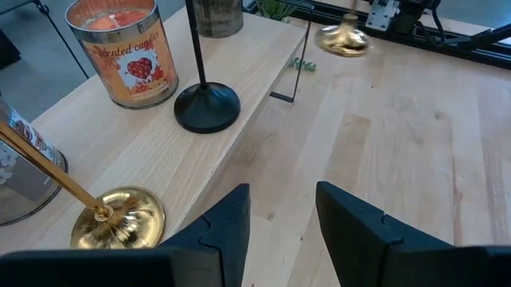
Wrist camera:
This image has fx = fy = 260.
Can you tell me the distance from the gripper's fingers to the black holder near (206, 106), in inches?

6.5 in.

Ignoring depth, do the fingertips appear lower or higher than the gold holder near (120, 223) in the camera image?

Higher.

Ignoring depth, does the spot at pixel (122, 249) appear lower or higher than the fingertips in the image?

Lower.

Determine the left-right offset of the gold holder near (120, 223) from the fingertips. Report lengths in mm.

Left by 106 mm.

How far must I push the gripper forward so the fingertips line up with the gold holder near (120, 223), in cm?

5.3 cm.

